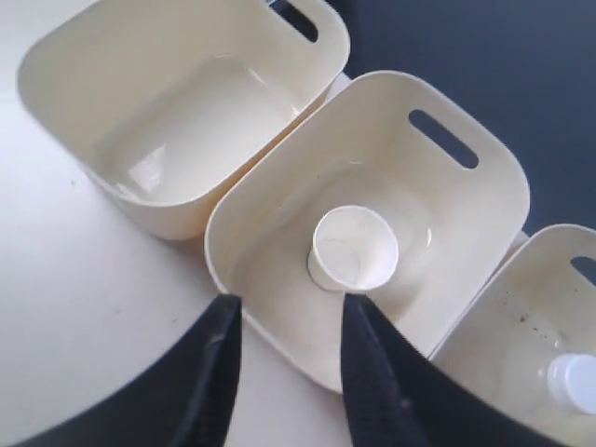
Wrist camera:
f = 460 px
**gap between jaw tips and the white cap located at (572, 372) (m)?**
roughly 0.272m

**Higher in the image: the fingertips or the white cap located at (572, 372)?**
the fingertips

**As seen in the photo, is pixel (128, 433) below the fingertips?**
yes

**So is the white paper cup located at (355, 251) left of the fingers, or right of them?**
right

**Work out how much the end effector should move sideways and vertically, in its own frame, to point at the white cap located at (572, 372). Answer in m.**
0.184m right, then 0.139m down

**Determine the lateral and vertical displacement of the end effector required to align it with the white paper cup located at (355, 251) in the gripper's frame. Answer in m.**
0.065m right, then 0.139m down

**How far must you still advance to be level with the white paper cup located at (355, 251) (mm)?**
roughly 323mm

